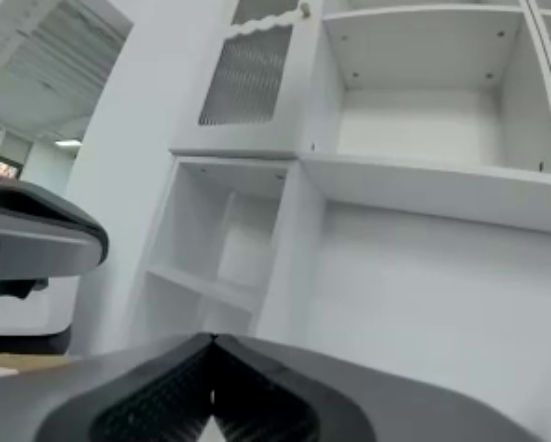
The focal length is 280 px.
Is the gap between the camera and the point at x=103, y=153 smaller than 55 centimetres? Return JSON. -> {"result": false}
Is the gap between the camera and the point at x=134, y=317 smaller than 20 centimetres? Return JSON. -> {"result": false}
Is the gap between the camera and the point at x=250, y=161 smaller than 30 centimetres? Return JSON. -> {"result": false}
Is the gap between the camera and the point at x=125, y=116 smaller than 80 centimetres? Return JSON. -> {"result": false}
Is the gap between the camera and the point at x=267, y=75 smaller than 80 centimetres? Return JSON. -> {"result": true}
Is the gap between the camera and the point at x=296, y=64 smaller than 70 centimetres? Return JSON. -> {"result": true}
